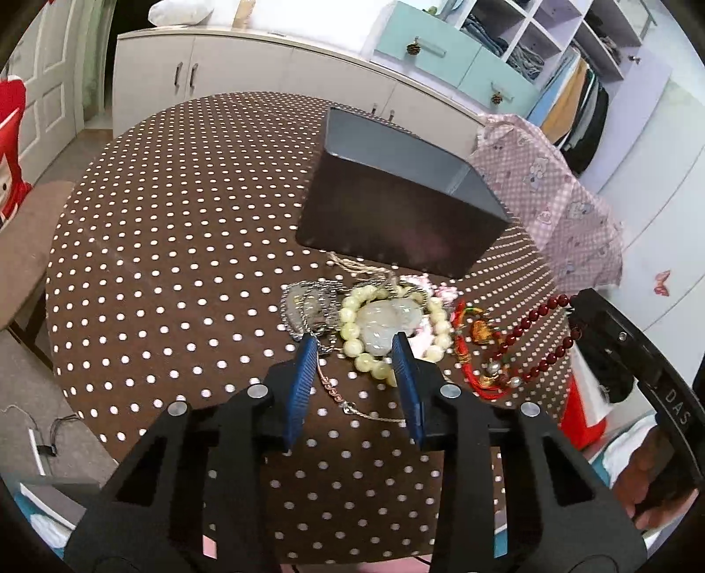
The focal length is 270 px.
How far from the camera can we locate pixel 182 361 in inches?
3.88

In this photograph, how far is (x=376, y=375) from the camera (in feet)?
0.412

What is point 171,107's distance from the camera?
0.753ft

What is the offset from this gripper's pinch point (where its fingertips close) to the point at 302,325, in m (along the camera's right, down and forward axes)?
(-0.025, -0.009, 0.002)

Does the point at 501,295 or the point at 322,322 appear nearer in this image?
the point at 322,322

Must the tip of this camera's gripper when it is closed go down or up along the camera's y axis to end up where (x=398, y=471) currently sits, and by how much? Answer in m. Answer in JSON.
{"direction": "down", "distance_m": 0.059}

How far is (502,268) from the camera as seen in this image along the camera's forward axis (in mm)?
259

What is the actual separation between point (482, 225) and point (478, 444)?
15.2 cm

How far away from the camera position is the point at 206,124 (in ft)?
0.743

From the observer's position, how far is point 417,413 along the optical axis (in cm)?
6.9

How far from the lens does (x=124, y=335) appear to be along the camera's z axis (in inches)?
3.58

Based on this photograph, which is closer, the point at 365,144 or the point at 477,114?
the point at 365,144

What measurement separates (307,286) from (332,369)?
0.048 meters

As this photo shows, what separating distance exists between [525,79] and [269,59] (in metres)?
1.027

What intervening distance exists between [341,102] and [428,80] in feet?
1.206

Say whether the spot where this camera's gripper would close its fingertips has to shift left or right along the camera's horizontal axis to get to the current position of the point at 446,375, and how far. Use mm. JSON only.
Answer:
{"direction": "right", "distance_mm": 56}

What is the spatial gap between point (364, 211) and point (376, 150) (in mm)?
93

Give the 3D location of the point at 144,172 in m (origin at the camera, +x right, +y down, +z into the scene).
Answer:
(-0.165, -0.079, 0.156)

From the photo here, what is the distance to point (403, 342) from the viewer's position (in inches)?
4.06

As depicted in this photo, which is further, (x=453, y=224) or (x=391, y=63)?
(x=391, y=63)

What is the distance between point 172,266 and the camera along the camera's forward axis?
0.124 meters

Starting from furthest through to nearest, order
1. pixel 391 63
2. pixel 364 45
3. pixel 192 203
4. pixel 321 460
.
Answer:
pixel 364 45 → pixel 391 63 → pixel 192 203 → pixel 321 460

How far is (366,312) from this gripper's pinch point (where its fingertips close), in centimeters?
2.0

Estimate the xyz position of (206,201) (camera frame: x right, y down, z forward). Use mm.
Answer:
(-101, -49, 163)

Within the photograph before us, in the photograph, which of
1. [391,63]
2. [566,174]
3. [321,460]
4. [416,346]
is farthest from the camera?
[391,63]

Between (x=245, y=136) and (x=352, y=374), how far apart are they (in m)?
0.242

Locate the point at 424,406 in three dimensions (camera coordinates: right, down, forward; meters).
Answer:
(0.020, 0.038, 0.070)
